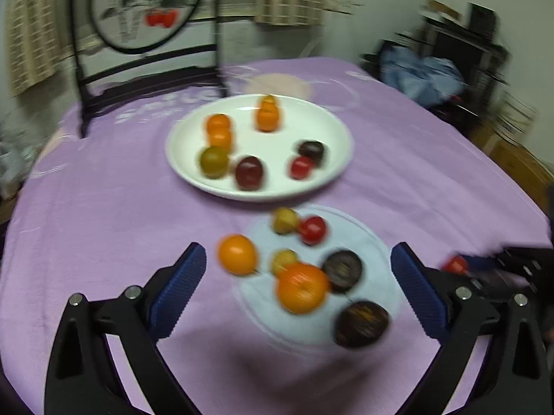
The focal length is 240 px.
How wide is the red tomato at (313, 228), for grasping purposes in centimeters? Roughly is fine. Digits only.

3

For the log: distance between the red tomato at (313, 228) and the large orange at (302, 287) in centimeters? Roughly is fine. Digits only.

7

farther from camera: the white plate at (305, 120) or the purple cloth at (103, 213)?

white plate

